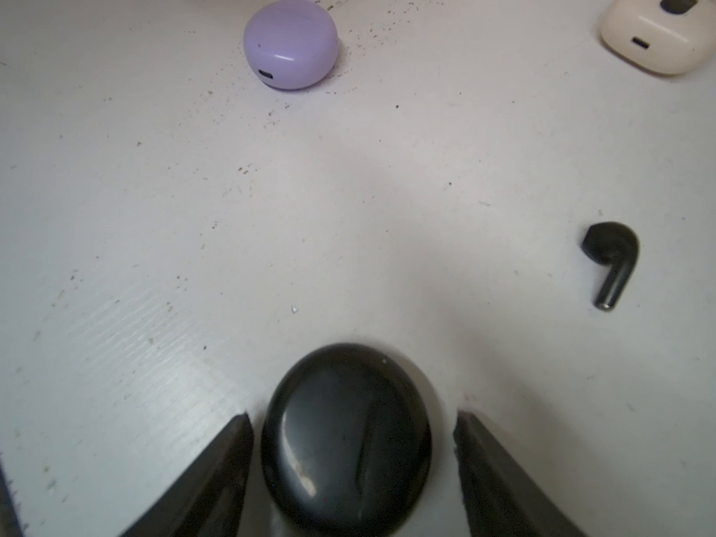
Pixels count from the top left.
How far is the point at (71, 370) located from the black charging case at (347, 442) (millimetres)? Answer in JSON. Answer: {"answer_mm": 103}
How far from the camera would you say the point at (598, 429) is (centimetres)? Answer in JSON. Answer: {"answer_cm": 10.2}
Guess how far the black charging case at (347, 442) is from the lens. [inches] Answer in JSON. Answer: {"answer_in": 3.4}
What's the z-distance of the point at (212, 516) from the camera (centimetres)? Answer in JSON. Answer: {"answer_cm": 7.7}
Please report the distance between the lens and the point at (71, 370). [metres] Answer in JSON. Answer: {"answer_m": 0.107}
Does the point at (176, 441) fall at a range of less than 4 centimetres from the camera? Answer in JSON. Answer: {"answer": false}
